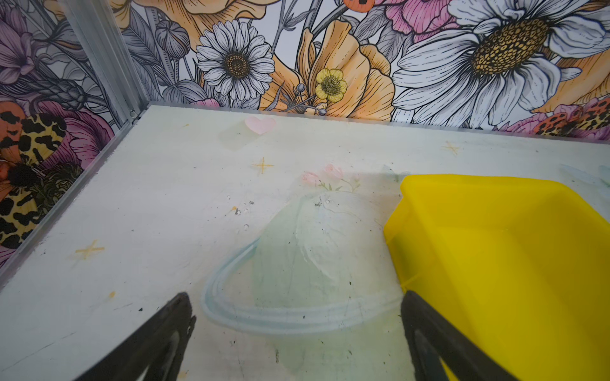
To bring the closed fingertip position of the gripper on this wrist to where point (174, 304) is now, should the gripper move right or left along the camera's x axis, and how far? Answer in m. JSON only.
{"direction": "left", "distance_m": 0.047}

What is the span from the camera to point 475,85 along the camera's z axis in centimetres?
39.8

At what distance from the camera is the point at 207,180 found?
278 millimetres

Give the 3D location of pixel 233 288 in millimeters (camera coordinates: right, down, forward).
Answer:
(-60, 90, 198)

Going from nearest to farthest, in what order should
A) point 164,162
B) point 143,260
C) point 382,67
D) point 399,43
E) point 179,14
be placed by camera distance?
point 143,260, point 164,162, point 179,14, point 399,43, point 382,67

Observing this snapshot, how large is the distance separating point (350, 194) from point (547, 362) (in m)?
0.218

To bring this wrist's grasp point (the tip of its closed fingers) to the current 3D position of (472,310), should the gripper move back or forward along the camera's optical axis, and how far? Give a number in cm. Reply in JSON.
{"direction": "forward", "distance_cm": 3.9}

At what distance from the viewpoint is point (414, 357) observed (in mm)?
87

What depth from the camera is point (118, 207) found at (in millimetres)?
240

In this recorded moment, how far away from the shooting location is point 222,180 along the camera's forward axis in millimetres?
281

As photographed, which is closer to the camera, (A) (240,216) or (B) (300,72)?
(A) (240,216)

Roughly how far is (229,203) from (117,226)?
11.5cm

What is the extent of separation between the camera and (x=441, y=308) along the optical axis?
0.156m

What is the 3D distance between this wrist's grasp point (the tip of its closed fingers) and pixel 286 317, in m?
0.111

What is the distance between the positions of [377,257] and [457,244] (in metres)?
0.101

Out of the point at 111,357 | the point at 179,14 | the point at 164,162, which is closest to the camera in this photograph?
the point at 111,357

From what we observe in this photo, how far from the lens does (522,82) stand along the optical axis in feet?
1.294

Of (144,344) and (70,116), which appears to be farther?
(70,116)

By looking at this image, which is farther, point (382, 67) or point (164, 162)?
point (382, 67)

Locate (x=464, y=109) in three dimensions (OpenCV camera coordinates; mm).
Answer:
(338, -140, 432)

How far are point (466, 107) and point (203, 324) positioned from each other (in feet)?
1.799

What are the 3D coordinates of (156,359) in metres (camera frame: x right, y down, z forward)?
(-0.050, 0.058, 0.075)

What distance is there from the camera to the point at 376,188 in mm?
299

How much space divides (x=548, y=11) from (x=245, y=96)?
0.495 meters

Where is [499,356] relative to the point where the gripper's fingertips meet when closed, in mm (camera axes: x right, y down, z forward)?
(114, 39, 25)

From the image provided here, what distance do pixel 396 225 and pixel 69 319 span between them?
0.296 meters

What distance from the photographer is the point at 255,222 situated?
0.805ft
